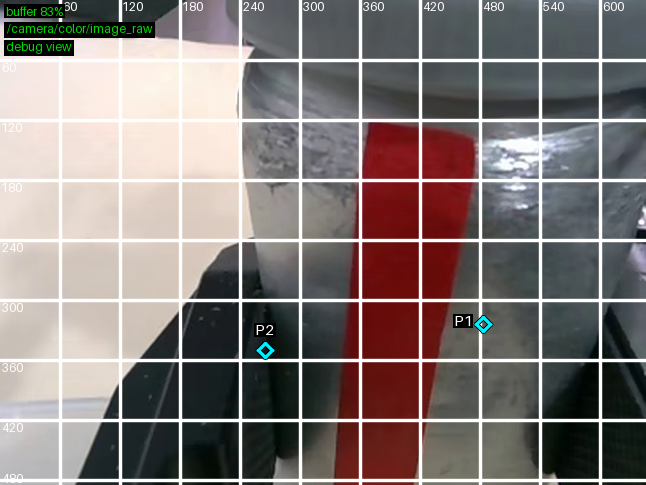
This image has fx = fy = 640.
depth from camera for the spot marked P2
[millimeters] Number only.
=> 74
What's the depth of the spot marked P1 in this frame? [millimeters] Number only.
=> 61
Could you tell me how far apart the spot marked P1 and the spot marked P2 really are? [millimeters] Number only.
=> 26
